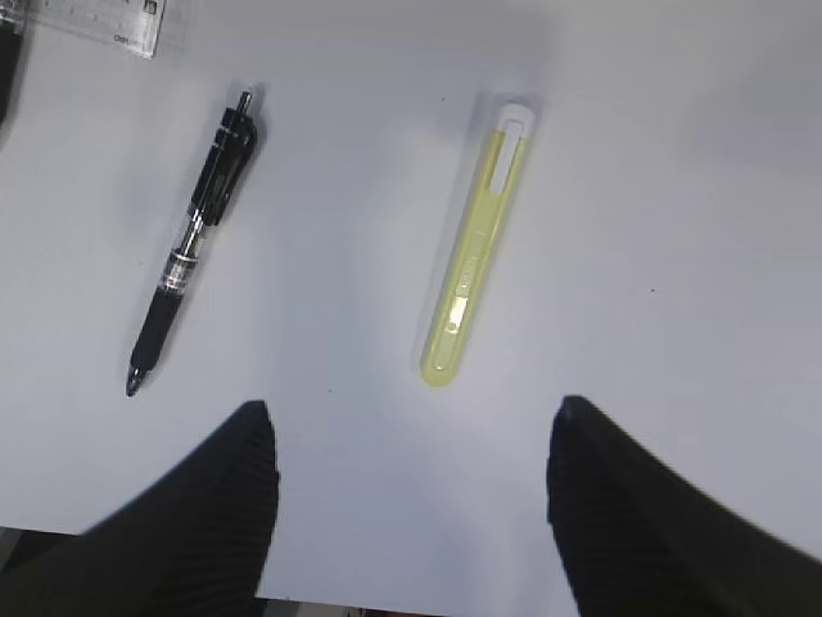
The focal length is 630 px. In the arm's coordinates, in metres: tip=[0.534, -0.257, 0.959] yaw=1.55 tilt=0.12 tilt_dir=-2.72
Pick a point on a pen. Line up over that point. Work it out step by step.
Pen: at (235, 142)
Where the gripper would land: (419, 226)
Offset right in the picture ≈ -0.076 m
Offset up in the picture ≈ 0.035 m
Picture right, in the arm's axes = (cos(yaw), sin(yaw)) = (cos(1.55), sin(1.55)) = (0.021, 1.000)
Picture up, in the arm's axes = (-sin(yaw), cos(yaw)) = (-1.000, 0.021)
Move = offset right · picture right + offset up · picture up = -0.076 · (0.021, 1.000) + 0.035 · (-1.000, 0.021) = (-0.037, -0.075) m
Goal = tip + move = (0.534, -0.257) + (-0.037, -0.075) = (0.497, -0.332) m
Length of the move = √((-0.037)² + (-0.075)²) = 0.084 m
Lined up before moving (within 0.02 m)? 0.084 ≥ 0.02, so no
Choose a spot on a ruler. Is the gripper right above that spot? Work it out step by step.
Ruler: at (126, 25)
Where the gripper would land: (419, 226)
Offset right in the picture ≈ -0.119 m
Offset up in the picture ≈ 0.081 m
Picture right, in the arm's axes = (cos(yaw), sin(yaw)) = (cos(1.55), sin(1.55)) = (0.021, 1.000)
Picture up, in the arm's axes = (-sin(yaw), cos(yaw)) = (-1.000, 0.021)
Move = offset right · picture right + offset up · picture up = -0.119 · (0.021, 1.000) + 0.081 · (-1.000, 0.021) = (-0.083, -0.117) m
Goal = tip + move = (0.534, -0.257) + (-0.083, -0.117) = (0.451, -0.374) m
Length of the move = √((-0.083)² + (-0.117)²) = 0.143 m
Lined up (within 0.02 m)? 0.143 ≥ 0.02, so no
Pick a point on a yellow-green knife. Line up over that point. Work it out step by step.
Yellow-green knife: at (495, 187)
Where the gripper would land: (419, 226)
Offset right in the picture ≈ 0.032 m
Offset up in the picture ≈ 0.019 m
Picture right, in the arm's axes = (cos(yaw), sin(yaw)) = (cos(1.55), sin(1.55)) = (0.021, 1.000)
Picture up, in the arm's axes = (-sin(yaw), cos(yaw)) = (-1.000, 0.021)
Move = offset right · picture right + offset up · picture up = 0.032 · (0.021, 1.000) + 0.019 · (-1.000, 0.021) = (-0.018, 0.032) m
Goal = tip + move = (0.534, -0.257) + (-0.018, 0.032) = (0.516, -0.225) m
Length of the move = √((-0.018)² + 0.032²) = 0.037 m
Lined up before moving (within 0.02 m)? 0.037 ≥ 0.02, so no
